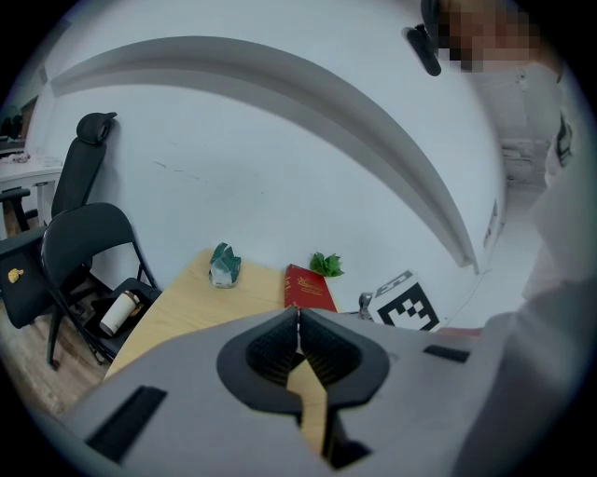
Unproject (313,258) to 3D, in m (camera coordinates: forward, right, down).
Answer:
(0.655, 0.069, 0.094)

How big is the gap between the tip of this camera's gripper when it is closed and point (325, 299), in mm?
426

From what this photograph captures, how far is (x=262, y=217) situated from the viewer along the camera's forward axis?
555mm

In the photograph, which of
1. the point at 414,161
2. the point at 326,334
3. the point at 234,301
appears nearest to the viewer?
the point at 326,334

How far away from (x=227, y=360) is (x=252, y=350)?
14mm

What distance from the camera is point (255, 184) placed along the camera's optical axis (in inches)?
20.02

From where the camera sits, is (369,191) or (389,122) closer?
(389,122)

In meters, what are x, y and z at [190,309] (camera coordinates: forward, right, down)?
(0.273, -0.266, 0.175)

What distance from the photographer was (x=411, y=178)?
0.62 metres

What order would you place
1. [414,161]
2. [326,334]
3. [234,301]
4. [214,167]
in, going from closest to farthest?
[326,334] → [234,301] → [214,167] → [414,161]

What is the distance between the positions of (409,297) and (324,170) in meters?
0.54

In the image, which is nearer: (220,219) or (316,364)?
(316,364)

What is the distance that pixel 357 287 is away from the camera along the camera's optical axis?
78.3 cm

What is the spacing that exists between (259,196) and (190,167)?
30.5cm

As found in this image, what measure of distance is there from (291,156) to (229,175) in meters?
0.25

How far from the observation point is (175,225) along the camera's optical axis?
49.0 cm

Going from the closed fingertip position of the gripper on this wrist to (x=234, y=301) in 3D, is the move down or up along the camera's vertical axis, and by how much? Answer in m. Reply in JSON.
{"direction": "down", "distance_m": 0.129}

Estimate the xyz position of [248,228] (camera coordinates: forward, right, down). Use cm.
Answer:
(55.8, -20.8, -4.1)

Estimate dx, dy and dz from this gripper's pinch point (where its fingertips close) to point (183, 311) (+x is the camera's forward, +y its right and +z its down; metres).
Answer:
(0.147, -0.284, 0.121)

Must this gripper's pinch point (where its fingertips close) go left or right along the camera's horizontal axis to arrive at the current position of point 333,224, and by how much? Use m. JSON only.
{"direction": "right", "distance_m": 0.146}

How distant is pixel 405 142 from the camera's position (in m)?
0.43

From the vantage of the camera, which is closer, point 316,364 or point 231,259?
point 316,364

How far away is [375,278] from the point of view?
0.79 meters

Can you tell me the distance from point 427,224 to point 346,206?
668mm

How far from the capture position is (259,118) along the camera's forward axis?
426 millimetres

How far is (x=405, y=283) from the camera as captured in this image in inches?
4.98

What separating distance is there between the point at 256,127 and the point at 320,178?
0.32m
